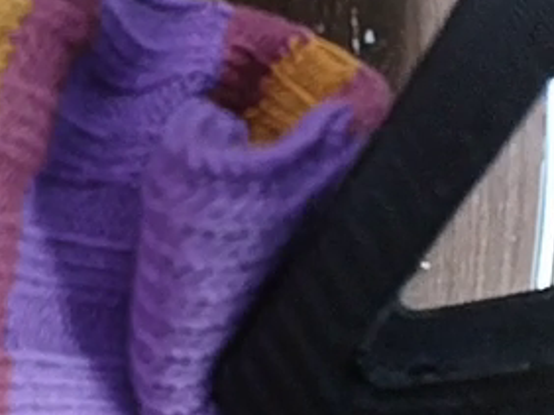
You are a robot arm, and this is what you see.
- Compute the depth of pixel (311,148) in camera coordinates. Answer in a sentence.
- I'd estimate 68 millimeters.
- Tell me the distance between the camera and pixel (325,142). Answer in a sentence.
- That's 68 millimeters.
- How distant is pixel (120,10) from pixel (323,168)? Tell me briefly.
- Just about 27 millimeters.
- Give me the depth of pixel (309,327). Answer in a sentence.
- It's roughly 61 millimeters from the lens.
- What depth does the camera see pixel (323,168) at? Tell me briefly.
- Looks like 69 millimeters.
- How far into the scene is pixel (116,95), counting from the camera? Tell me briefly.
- Close to 69 millimeters.
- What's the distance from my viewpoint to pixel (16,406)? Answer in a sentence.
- Its depth is about 61 millimeters.
